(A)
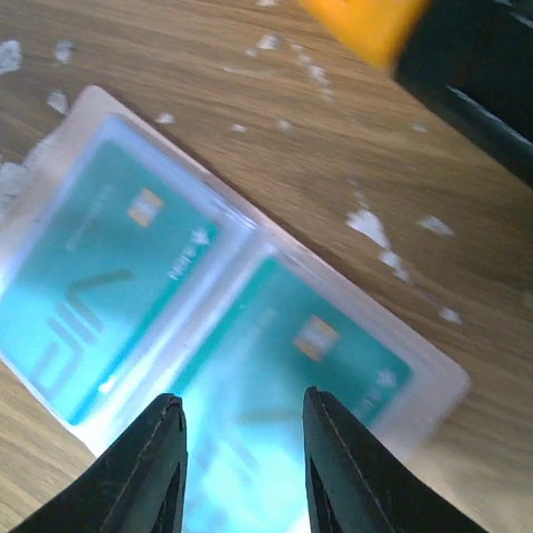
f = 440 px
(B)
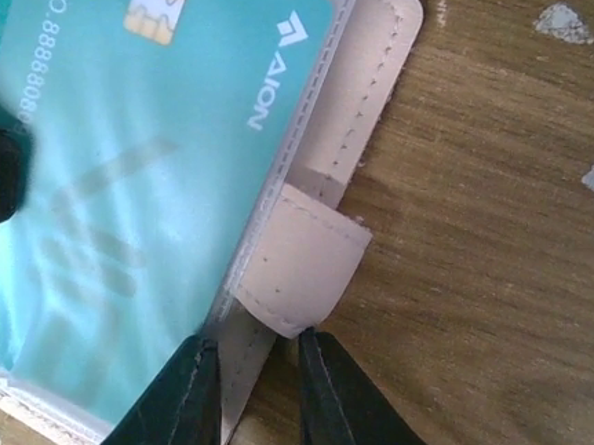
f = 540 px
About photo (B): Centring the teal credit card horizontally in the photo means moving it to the right.
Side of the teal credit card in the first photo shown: left.
